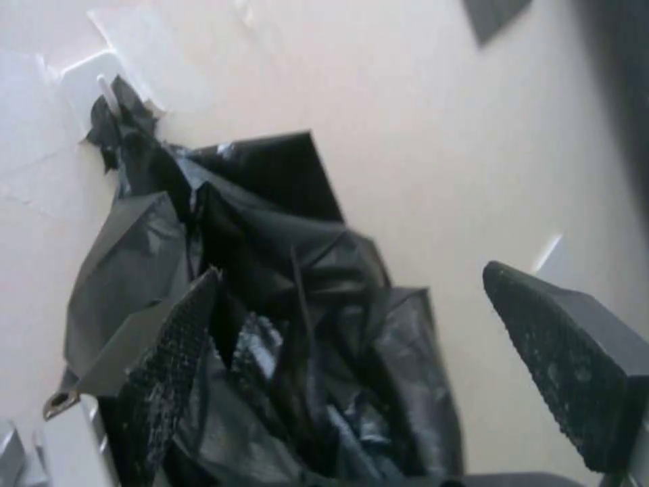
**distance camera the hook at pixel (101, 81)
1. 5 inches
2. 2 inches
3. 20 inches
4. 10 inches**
4. 10 inches

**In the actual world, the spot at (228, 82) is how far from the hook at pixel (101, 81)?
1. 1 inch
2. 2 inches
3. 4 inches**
3. 4 inches

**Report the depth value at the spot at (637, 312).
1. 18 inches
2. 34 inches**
1. 18 inches

